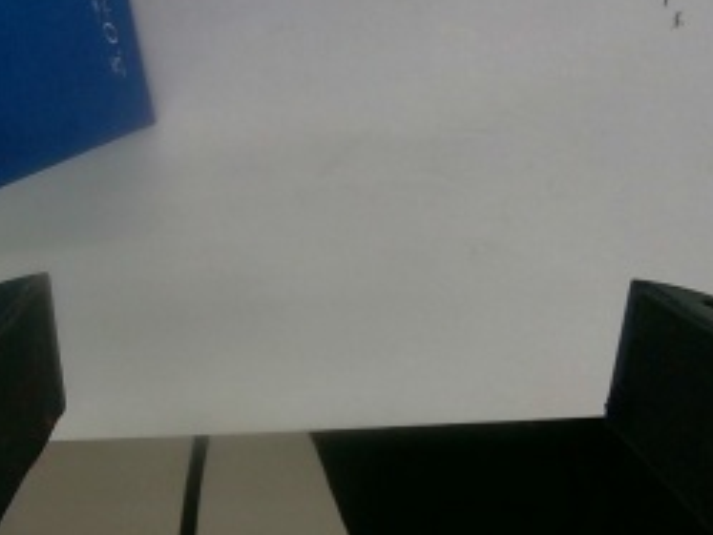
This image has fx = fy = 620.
[request] How far back from the lens is pixel (x=327, y=15)?
(A) 8.5 in
(B) 2.0 in
(C) 4.1 in
(D) 1.0 in
[reply] (A)
[request] Which object lies further away from the lens, pixel (x=671, y=78) or pixel (x=52, y=101)?
(A) pixel (x=671, y=78)
(B) pixel (x=52, y=101)
[reply] (A)
[request] Pixel (x=327, y=15) to pixel (x=193, y=258), how far?
(A) 4.2 in
(B) 2.8 in
[reply] (A)
[request] Pixel (x=648, y=38) and pixel (x=339, y=399): which of them is farther from the lens?
(A) pixel (x=648, y=38)
(B) pixel (x=339, y=399)
[reply] (B)
[request] does the camera sit more than 22 in from pixel (x=193, y=258)
(A) Yes
(B) No
[reply] (B)
[request] the depth at pixel (x=471, y=370)?
(A) 108.8 in
(B) 10.5 in
(C) 49.9 in
(D) 22.9 in
[reply] (B)
[request] Measure the straight-line distance from pixel (x=671, y=78) to pixel (x=648, y=38).
(A) 1.1 in
(B) 0.6 in
[reply] (B)
